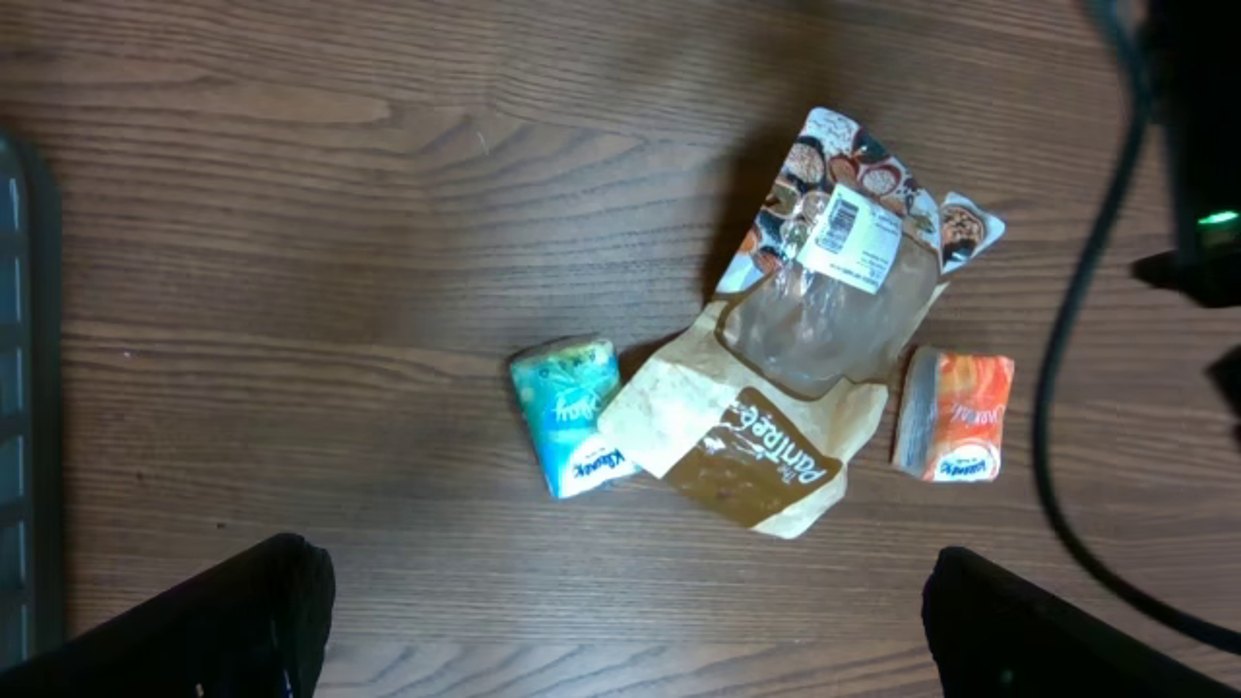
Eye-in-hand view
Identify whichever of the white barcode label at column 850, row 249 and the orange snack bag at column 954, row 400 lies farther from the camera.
orange snack bag
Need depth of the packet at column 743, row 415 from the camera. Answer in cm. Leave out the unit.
30.5
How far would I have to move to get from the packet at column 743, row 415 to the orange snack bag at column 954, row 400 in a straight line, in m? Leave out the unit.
0.134
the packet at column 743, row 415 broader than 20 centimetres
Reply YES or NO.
NO.
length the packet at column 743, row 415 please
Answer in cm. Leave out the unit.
18.8
